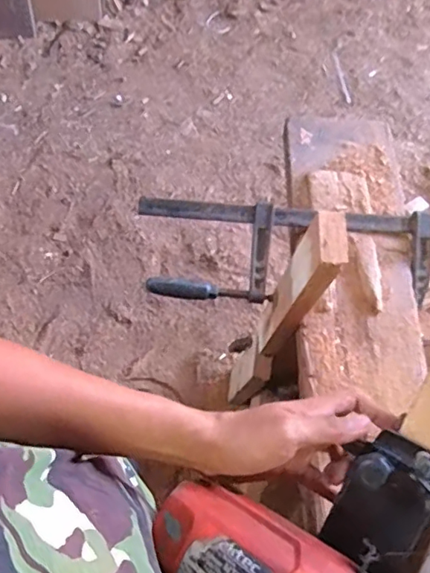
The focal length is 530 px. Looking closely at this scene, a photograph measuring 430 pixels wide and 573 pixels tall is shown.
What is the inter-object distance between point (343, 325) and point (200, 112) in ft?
3.94

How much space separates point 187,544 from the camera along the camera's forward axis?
38.4 cm

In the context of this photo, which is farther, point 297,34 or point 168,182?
point 297,34

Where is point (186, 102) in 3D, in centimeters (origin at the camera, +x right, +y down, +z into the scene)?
(-9.9, -63.3, 183.9)

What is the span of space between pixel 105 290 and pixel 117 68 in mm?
839

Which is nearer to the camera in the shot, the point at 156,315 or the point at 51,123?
the point at 156,315

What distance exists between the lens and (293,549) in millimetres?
371

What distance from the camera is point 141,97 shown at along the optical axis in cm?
182.6

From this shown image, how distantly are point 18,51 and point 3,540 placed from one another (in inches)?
76.79

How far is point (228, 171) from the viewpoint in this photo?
173.4 centimetres

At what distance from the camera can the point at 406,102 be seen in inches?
73.95

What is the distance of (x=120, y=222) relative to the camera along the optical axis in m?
1.63

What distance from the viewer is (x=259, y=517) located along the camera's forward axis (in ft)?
1.28

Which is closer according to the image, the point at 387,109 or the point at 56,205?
the point at 56,205

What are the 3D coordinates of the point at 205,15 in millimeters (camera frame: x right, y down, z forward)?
(-35, -998, 1978)

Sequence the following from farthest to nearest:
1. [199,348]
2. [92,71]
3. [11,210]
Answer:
[92,71] → [11,210] → [199,348]

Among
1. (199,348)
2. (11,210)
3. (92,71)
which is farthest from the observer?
(92,71)

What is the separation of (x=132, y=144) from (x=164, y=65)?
352mm

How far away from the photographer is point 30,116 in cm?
179.0

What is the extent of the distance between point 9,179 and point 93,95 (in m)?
0.42

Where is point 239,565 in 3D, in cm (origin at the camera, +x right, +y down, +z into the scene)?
(1.7, 19.5, 36.7)

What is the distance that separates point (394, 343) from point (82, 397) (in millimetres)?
584

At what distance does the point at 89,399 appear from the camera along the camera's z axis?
0.41 metres
